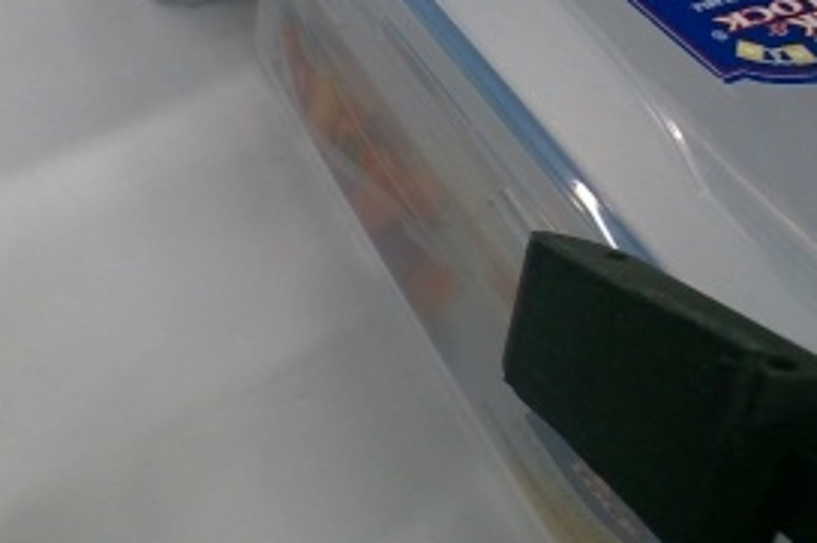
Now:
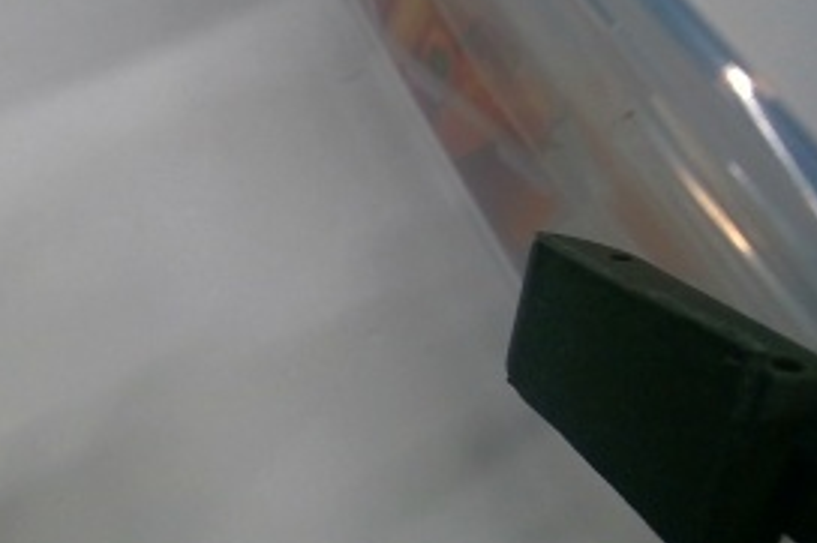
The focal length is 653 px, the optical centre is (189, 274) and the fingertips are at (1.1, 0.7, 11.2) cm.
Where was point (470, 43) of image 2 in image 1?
[369, 133]
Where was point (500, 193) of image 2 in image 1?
[408, 263]
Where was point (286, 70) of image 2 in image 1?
[221, 152]
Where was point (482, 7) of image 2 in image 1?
[374, 103]
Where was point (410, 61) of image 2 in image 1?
[327, 144]
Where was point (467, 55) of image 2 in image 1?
[369, 143]
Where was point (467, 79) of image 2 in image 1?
[372, 163]
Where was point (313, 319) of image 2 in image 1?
[252, 375]
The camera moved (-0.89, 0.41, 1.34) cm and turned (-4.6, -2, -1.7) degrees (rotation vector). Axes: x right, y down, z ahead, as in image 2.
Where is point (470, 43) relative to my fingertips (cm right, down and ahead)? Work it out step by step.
In image 1: (369, 133)
Lens distortion: small
With the camera's turn undone = (369, 133) rotated by (4.6, 2, 1.7) degrees = (403, 81)
Disparity in x = 403 - 470 = -67 px
Pixels from centre = 403 - 189 = 214 px
Depth = (focal length * move right - pixels from centre * move ahead) / disparity = (653 * (-0.89) - 214 * 1.34) / (-67) = (-581.17 - 286.76) / (-67) = -867.93 / (-67) = 13.0 cm
Right of the camera = (x - centre x) * depth / focal length = (470 - 189) * 13.0 / 653 = 5.6 cm
Down from the camera = (y - centre y) * depth / focal length = (43 - 274) * 13.0 / 653 = -4.6 cm
From the fingertips = (right, down, depth) - fingertips = (5.6, -4.6, 13.0) - (1.1, 0.7, 11.2) = (4.5, -5.3, 1.8) cm
Between the fingers? no
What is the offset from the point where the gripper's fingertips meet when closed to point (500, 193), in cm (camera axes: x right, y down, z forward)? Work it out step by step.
In image 1: (408, 263)
Lens distortion: small
With the camera's turn undone = (408, 263) rotated by (4.6, 2, 1.7) degrees = (436, 217)
Disparity in x = 436 - 500 = -64 px
Pixels from centre = 436 - 189 = 247 px
Depth = (focal length * move right - pixels from centre * move ahead) / disparity = (653 * (-0.89) - 247 * 1.34) / (-64) = (-581.17 - 330.98) / (-64) = -912.15 / (-64) = 14.3 cm
Right of the camera = (x - centre x) * depth / focal length = (500 - 189) * 14.3 / 653 = 6.8 cm
Down from the camera = (y - centre y) * depth / focal length = (193 - 274) * 14.3 / 653 = -1.8 cm
From the fingertips = (right, down, depth) - fingertips = (6.8, -1.8, 14.3) - (1.1, 0.7, 11.2) = (5.7, -2.5, 3.1) cm
Between the fingers? no
